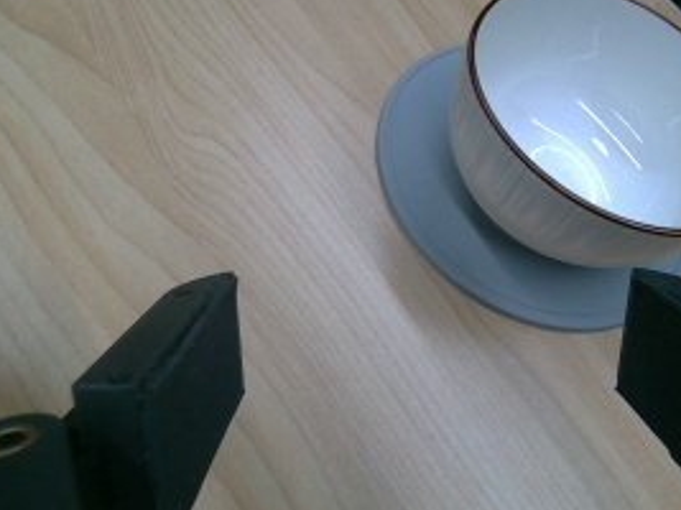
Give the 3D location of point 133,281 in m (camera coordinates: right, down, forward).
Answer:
(-0.072, 0.010, 0.202)

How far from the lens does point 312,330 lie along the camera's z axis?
0.676 ft

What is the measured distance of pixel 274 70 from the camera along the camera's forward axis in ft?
0.845

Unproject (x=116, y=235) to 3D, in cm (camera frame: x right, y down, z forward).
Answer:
(-8.1, -0.7, 20.9)

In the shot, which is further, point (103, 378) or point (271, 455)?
point (271, 455)

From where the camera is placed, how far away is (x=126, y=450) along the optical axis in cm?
6.6

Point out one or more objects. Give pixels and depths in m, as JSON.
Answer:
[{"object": "round grey saucer", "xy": [427, 195], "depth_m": 0.237}]

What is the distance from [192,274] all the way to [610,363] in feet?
0.565

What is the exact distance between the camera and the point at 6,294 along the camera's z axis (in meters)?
0.192

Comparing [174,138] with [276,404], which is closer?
[276,404]

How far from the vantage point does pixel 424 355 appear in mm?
210

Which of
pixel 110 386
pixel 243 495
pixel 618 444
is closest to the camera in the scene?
pixel 110 386

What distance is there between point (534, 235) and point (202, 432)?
0.469 feet

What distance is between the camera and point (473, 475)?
0.193 m

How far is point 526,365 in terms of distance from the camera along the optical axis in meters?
0.216

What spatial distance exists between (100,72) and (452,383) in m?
0.191

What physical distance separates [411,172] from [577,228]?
0.086m

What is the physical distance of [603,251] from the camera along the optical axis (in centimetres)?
18.1
